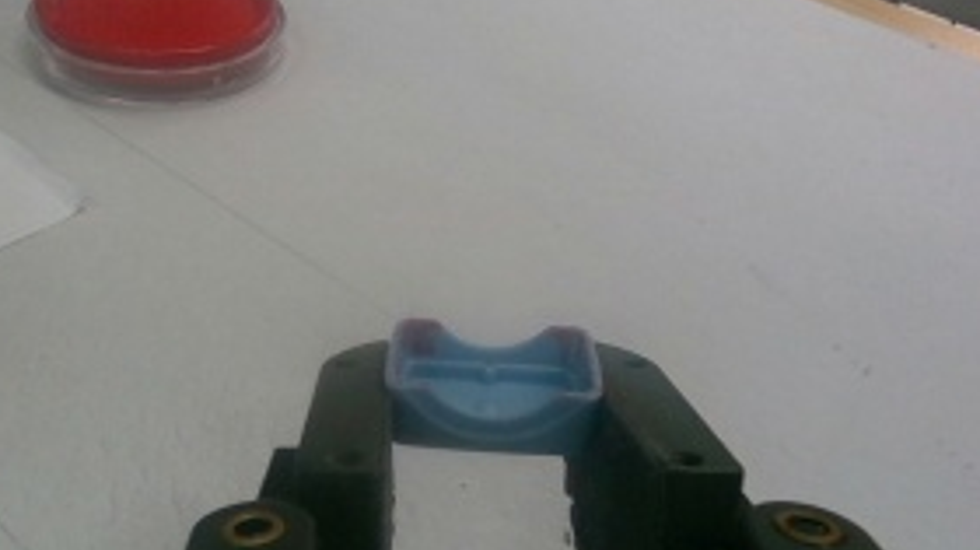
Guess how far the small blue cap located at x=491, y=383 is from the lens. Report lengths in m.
0.082 metres

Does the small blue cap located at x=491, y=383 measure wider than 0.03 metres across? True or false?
false

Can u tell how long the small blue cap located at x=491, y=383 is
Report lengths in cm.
2.3 centimetres

